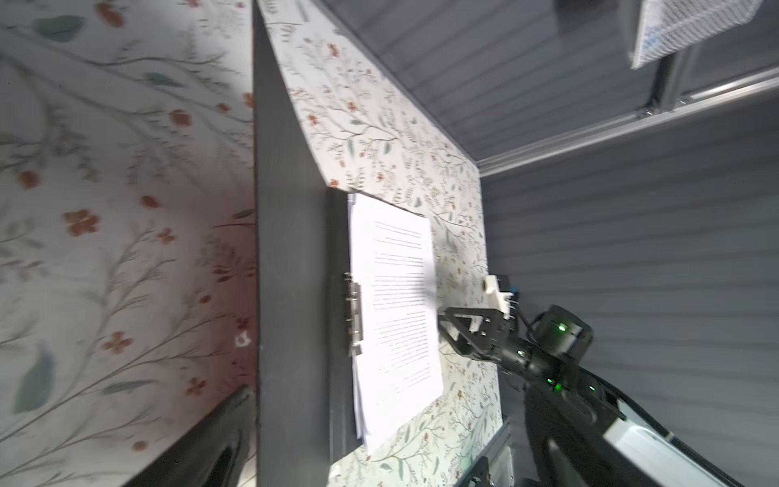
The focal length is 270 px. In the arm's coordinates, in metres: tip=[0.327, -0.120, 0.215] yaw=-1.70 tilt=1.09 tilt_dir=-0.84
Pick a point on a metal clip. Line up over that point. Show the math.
Metal clip: at (353, 288)
Where the gripper would land: (185, 361)
Error right in the image ≈ 0.172 m
Error up in the image ≈ 0.068 m
Image right, in the arm's axes = (cos(yaw), sin(yaw)) = (cos(-1.70), sin(-1.70)) = (-0.129, -0.992)
Image up, in the arm's axes = (-sin(yaw), cos(yaw)) = (0.992, -0.129)
Move = error right * image right + error up * image up = 0.172 * (-0.129, -0.992) + 0.068 * (0.992, -0.129) = (0.045, -0.179) m
Target = tip + move = (0.327, -0.120) + (0.045, -0.179) = (0.372, -0.299) m
Distance to move = sqrt(0.045^2 + (-0.179)^2) = 0.185 m
Lined up before the move (within 0.02 m)? 0.185 >= 0.02, so no
